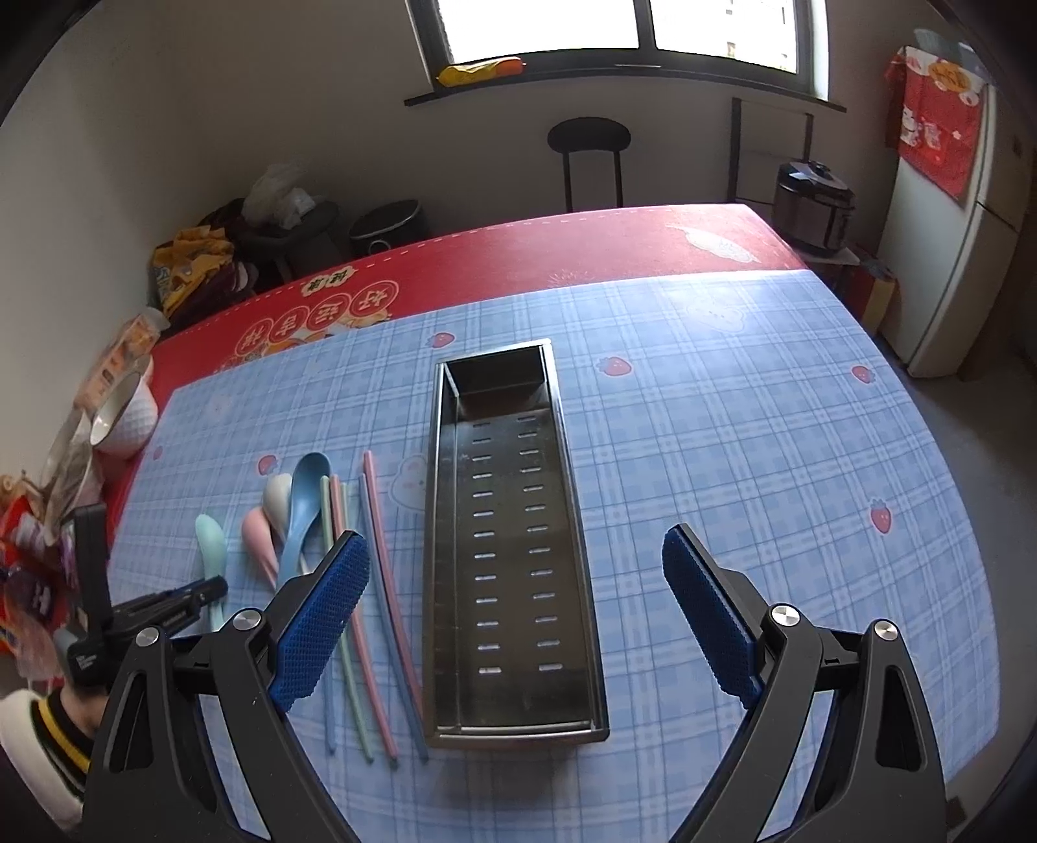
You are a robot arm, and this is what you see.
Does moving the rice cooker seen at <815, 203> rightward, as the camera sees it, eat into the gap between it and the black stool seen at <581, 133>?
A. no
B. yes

A. no

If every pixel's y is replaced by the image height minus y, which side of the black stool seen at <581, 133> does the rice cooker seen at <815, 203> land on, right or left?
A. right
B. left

A. right

